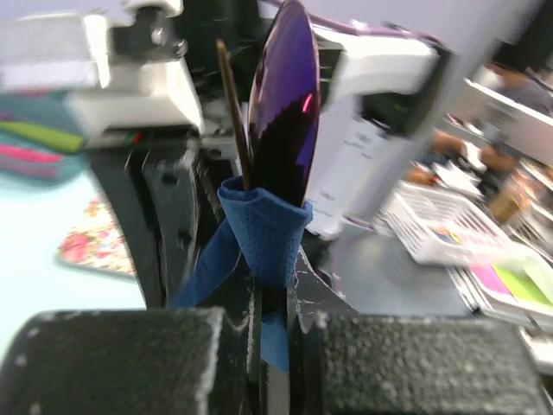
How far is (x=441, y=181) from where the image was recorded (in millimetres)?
1246

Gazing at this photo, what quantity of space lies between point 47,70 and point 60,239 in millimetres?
521

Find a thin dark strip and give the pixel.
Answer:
[237,119]

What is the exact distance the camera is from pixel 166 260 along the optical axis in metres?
0.185

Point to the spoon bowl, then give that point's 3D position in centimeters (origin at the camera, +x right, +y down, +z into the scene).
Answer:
[285,104], at (0.1, -2.5, 8.1)

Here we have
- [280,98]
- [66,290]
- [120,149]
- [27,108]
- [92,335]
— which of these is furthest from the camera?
[27,108]

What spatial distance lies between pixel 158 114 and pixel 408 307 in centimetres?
69.9

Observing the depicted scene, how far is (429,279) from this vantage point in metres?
0.837

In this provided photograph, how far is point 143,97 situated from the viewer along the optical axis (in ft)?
0.515

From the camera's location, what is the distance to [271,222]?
0.287 feet

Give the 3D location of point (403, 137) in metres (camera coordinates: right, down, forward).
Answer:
(0.173, -0.101, 0.471)

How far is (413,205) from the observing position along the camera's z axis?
1068 mm

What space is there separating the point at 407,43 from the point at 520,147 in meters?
0.754

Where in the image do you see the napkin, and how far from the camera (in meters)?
(263, 226), 0.088 meters

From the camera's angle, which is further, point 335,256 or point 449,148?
point 449,148

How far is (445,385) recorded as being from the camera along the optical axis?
1.16 inches

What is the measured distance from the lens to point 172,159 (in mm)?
163

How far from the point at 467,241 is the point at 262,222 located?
3.621 feet

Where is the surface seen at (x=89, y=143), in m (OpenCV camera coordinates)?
(-0.099, -0.034, 0.175)

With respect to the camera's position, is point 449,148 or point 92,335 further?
point 449,148
